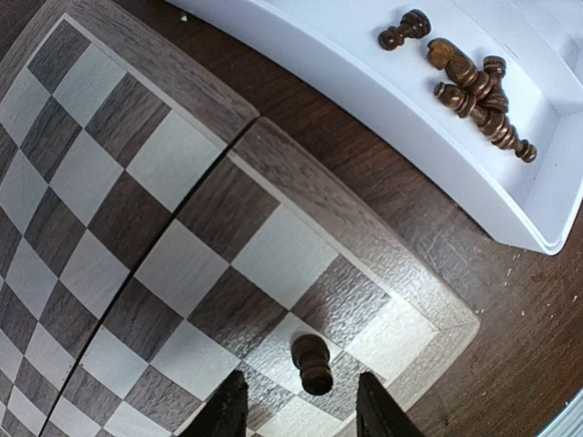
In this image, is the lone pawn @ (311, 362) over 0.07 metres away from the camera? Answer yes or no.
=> yes
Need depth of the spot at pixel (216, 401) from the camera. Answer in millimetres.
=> 72 millimetres.
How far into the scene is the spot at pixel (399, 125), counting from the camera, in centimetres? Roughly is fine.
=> 12 centimetres or so.
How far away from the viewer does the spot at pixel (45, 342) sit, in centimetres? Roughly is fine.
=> Roughly 11 centimetres from the viewpoint.
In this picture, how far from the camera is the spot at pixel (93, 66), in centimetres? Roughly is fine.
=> 10 centimetres, roughly.
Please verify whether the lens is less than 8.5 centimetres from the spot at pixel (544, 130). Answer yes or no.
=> no
